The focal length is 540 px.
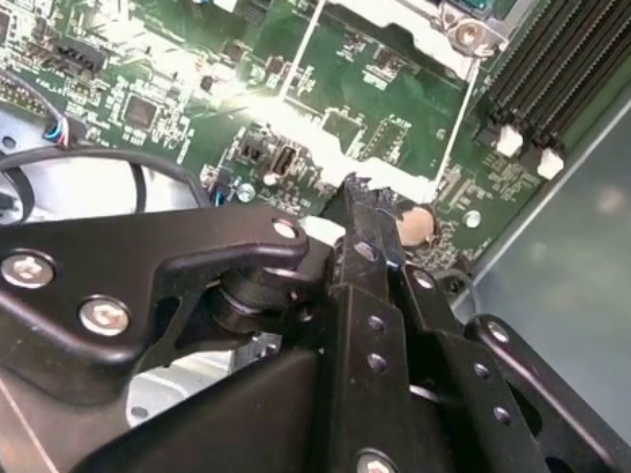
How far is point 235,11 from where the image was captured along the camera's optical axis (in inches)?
7.02

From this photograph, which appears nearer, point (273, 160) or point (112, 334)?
point (112, 334)

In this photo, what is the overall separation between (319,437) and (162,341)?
4.0cm

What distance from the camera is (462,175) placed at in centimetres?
22.8

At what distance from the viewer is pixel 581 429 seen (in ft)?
0.319

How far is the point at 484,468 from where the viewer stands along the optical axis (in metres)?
0.073

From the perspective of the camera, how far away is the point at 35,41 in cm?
19.9

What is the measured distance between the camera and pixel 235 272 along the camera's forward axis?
108 millimetres

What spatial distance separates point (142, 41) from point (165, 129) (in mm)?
34

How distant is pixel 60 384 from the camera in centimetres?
6.6

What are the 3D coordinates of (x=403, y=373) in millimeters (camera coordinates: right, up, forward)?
(14, -21, 82)

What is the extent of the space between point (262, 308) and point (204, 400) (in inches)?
1.65

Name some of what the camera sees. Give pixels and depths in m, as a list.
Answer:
- green motherboard (366,87): 0.208 m

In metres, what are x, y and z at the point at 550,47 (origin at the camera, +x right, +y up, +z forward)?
(0.087, 0.070, 0.197)

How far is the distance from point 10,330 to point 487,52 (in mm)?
182

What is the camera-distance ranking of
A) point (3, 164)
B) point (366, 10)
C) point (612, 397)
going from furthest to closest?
point (3, 164)
point (366, 10)
point (612, 397)

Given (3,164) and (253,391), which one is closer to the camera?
(253,391)

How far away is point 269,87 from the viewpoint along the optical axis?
208 mm
